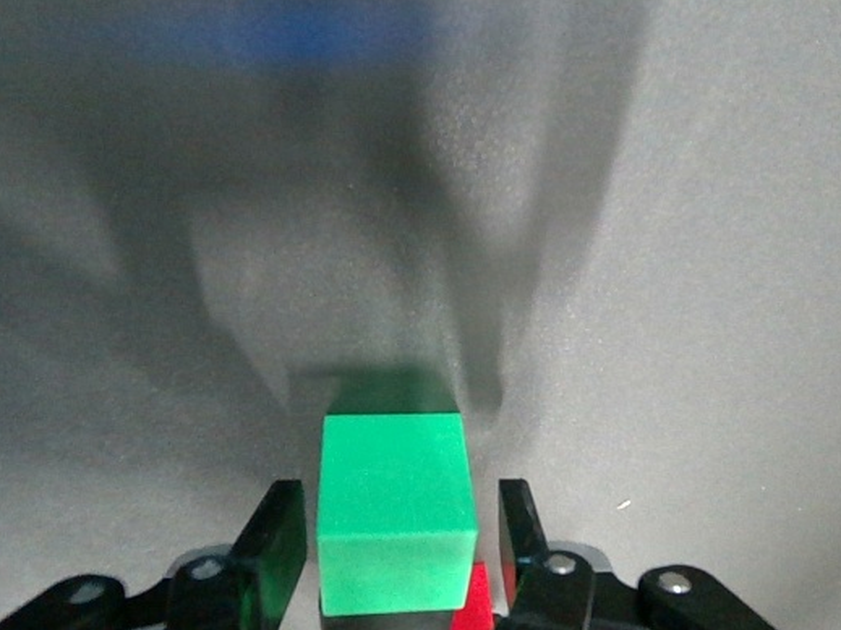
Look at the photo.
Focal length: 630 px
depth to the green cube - 5.0 inches.
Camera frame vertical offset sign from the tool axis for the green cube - Up.
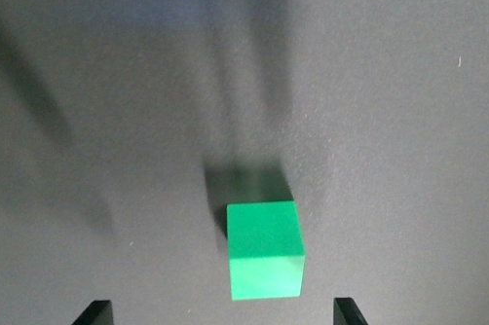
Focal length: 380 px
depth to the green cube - 6.8 inches.
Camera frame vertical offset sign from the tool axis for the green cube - Up.
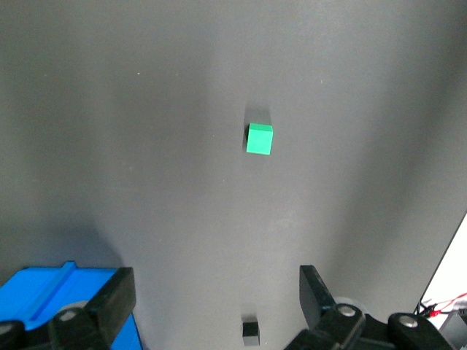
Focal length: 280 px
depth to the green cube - 16.5 inches.
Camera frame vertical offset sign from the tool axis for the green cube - Up.
